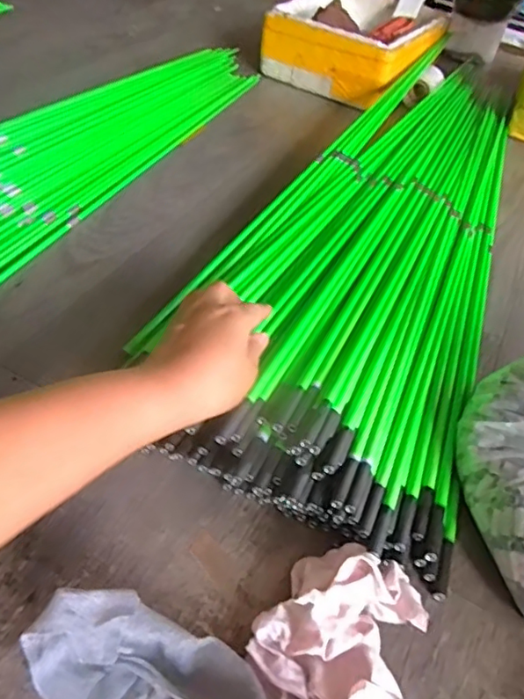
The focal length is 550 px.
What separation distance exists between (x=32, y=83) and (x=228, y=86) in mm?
316

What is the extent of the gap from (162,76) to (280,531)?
781 millimetres

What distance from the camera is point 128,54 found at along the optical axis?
1.010m

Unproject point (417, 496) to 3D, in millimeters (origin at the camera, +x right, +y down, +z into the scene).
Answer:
(108, 103, 386)

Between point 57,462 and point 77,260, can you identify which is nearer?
point 57,462

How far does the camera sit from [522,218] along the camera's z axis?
2.323 feet

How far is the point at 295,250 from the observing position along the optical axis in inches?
21.67

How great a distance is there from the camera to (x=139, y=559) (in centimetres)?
35.8

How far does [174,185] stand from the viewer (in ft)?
2.242

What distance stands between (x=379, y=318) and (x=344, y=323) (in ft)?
0.113

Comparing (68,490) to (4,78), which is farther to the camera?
(4,78)

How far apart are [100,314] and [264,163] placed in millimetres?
350

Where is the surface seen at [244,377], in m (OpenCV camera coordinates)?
(-0.011, 0.018, 0.353)

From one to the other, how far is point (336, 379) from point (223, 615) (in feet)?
0.582

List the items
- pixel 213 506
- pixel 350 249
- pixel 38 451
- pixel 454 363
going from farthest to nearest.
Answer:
pixel 350 249 > pixel 454 363 > pixel 213 506 > pixel 38 451

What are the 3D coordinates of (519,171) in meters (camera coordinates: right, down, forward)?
(0.370, -0.255, 0.802)

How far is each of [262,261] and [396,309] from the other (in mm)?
135

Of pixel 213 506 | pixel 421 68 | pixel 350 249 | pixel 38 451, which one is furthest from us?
pixel 421 68

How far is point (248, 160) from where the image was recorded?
0.745 meters

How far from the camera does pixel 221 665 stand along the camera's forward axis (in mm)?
302

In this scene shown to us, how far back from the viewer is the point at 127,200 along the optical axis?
0.652 m

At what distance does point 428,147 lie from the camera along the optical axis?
2.459 feet

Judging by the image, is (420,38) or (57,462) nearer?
(57,462)
